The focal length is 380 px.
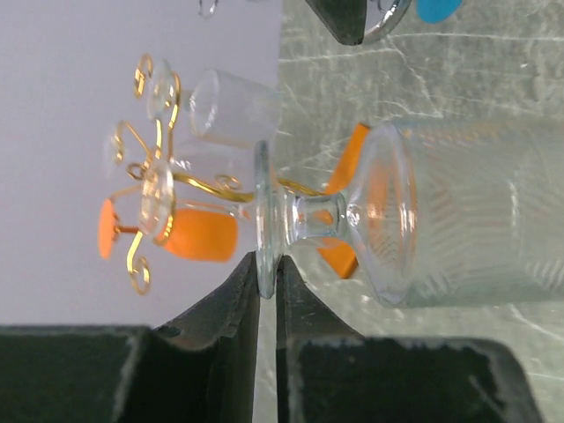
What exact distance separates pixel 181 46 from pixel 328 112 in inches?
11.50

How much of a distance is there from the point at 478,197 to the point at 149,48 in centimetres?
67.7

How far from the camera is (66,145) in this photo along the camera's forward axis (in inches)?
23.07

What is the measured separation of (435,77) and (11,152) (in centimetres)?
60.2

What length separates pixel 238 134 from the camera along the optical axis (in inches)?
14.34

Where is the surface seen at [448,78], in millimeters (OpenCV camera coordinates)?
(217, -172, 490)

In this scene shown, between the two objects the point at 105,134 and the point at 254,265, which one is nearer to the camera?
the point at 254,265

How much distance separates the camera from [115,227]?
1.500 feet

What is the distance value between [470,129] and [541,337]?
0.37 metres

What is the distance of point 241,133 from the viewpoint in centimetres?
36.4

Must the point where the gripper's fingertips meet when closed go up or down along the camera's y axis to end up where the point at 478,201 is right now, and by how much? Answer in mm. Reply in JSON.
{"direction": "up", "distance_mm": 21}

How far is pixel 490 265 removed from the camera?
0.349 feet

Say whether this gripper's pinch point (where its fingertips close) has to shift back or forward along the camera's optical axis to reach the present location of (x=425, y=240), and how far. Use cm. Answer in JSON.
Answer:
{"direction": "back", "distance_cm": 4.3}

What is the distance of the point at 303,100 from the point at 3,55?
1.559 ft

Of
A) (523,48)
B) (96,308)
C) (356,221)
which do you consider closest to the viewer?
(356,221)

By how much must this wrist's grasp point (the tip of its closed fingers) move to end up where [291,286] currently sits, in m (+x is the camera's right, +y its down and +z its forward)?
(0.007, 0.002, -0.046)

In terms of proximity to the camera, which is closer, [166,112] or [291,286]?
[291,286]

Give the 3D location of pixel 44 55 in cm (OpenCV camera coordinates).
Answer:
(-35.1, -23.1, 56.2)

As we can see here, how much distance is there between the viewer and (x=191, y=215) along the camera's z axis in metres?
0.51

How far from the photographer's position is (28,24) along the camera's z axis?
0.55m

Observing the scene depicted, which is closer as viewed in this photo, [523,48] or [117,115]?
[523,48]

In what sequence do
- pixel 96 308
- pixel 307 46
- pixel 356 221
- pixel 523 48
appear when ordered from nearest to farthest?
pixel 356 221, pixel 523 48, pixel 96 308, pixel 307 46

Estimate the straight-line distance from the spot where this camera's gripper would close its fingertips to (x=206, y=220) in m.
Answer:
0.39

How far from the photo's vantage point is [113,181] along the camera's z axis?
2.053 feet

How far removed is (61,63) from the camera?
575mm

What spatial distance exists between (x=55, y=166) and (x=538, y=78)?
649mm

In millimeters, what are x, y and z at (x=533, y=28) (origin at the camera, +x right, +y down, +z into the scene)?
(278, -202, 413)
